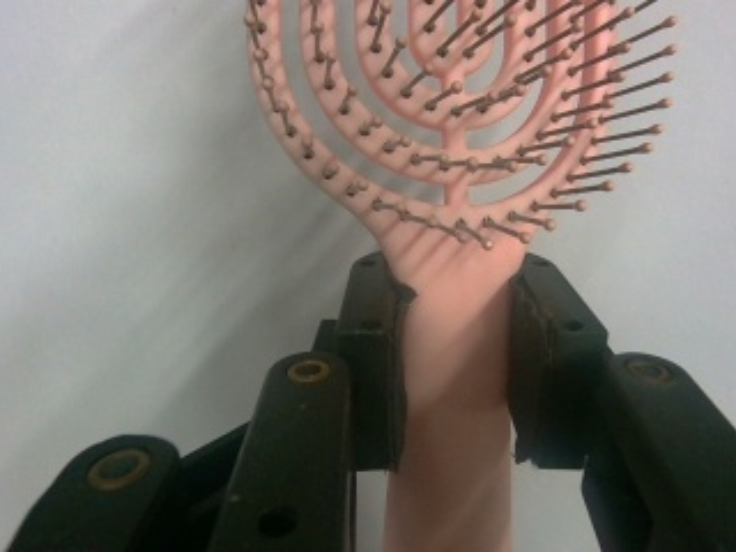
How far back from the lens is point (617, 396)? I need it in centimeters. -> 6.5 cm.
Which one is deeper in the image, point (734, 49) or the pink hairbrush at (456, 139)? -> Point (734, 49) is the more distant one.
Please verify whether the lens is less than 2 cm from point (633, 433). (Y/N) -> N.
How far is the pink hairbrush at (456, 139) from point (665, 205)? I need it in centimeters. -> That's roughly 12.0 cm.
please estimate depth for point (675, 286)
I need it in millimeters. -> Approximately 158 mm.
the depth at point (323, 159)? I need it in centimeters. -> Its depth is about 8.1 cm.
